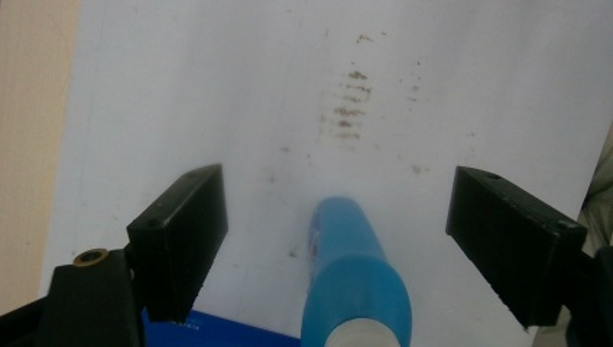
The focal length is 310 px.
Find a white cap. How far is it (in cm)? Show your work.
Position in the image: (360, 333)
Endpoints: (331, 332), (392, 332)
Span in pixels = 392 − 331 = 61 px
True span ≈ 2.4 cm
Depth = focal length × true span / span in pixels = 310 × 2.4 / 61 = 12.2 cm
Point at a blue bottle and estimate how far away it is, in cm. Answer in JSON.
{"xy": [356, 314], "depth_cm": 13.0}
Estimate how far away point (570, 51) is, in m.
0.28
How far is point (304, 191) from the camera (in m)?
0.30
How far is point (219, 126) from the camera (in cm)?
29.5
